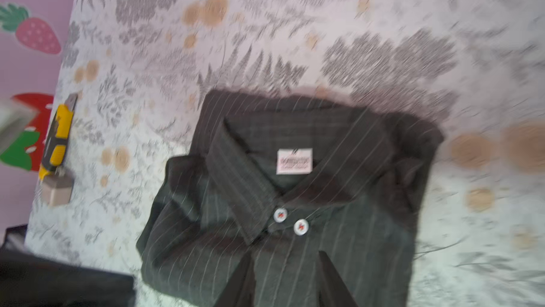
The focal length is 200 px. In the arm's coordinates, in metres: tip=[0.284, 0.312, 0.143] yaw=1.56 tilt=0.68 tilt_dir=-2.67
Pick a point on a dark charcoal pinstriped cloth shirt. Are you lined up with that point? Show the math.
Dark charcoal pinstriped cloth shirt: pixel (223, 191)
Where the gripper would land if lowered vertically: (317, 224)
Gap right in the picture ≈ -0.094 m
Gap up in the picture ≈ 0.024 m
Picture right, in the arm's axes = (cos(yaw), sin(yaw)) = (cos(1.56), sin(1.56)) = (0.011, 1.000)
Picture up, in the arm's axes = (-sin(yaw), cos(yaw)) = (-1.000, 0.011)
Move = gap right · picture right + gap up · picture up = -0.094 · (0.011, 1.000) + 0.024 · (-1.000, 0.011) = (-0.025, -0.094) m
New position = tip + move = (0.284, 0.312) + (-0.025, -0.094) = (0.259, 0.218) m
Distance to move = √((-0.025)² + (-0.094)²) = 0.097 m
Lined up (within 0.02 m)? 0.097 ≥ 0.02, so no
